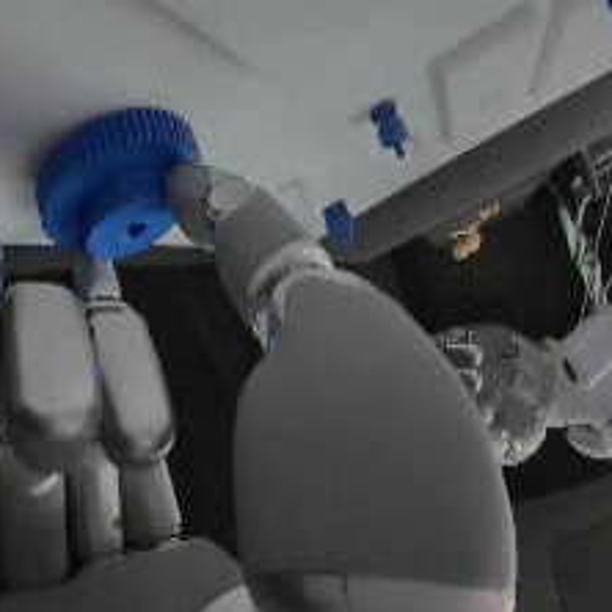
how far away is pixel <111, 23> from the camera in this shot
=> Approximately 6.7 cm.
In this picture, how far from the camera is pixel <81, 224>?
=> Approximately 10.7 cm.
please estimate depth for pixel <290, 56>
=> Approximately 10.1 cm.
